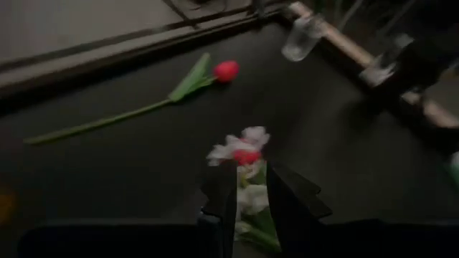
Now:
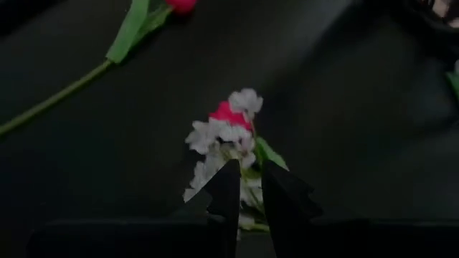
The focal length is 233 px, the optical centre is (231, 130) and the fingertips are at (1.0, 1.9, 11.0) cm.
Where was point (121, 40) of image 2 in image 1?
[180, 89]
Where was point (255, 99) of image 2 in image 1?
[264, 134]
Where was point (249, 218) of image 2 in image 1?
[246, 224]
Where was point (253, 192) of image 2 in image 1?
[252, 196]
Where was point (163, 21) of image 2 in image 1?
[209, 83]
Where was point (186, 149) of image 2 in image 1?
[206, 163]
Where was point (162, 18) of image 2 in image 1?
[209, 81]
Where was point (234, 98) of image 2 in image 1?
[248, 131]
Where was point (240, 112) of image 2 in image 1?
[251, 140]
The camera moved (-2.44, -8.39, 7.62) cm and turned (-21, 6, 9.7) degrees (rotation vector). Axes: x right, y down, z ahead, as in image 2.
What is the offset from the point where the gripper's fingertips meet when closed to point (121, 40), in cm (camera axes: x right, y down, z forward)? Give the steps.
Same point in image 1: (180, 89)
Lens distortion: small
Without the rotation = (180, 89) rotated by (21, -6, -9.7) degrees = (129, 1)
Disparity in y = 1 - 40 = -39 px
Pixels from centre = 1 - 130 = -129 px
Depth = (focal length · move down - pixels from centre · move ahead) / disparity = (233 · (-8.39) - (-129) · 7.62) / (-39) = (-1954.87 - (-982.98)) / (-39) = -971.89 / (-39) = 24.9 cm
Right of the camera ≈ -11.8 cm
Down from the camera ≈ -9.7 cm
Offset = (right, down, depth) - fingertips = (-11.8, -9.7, 24.9) - (1.0, 1.9, 11.0) = (-12.8, -11.6, 13.9) cm
Would the fingertips close on that exact spot? no
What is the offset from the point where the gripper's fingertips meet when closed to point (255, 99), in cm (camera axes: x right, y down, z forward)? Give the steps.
Same point in image 1: (264, 134)
Lens distortion: small
Without the rotation = (264, 134) rotated by (21, -6, -9.7) degrees = (233, 42)
Disparity in y = 42 - 99 = -57 px
Pixels from centre = 42 - 130 = -88 px
Depth = (focal length · move down - pixels from centre · move ahead) / disparity = (233 · (-8.39) - (-88) · 7.62) / (-57) = (-1954.87 - (-670.56)) / (-57) = -1284.31 / (-57) = 22.5 cm
Right of the camera = (x - centre x) · depth / focal length = (255 - 231) · 22.5 / 233 = 2.3 cm
Down from the camera = (y - centre y) · depth / focal length = (99 - 130) · 22.5 / 233 = -3.0 cm
Offset = (right, down, depth) - fingertips = (2.3, -3.0, 22.5) - (1.0, 1.9, 11.0) = (1.3, -4.9, 11.5) cm
Would the fingertips close on that exact spot? no
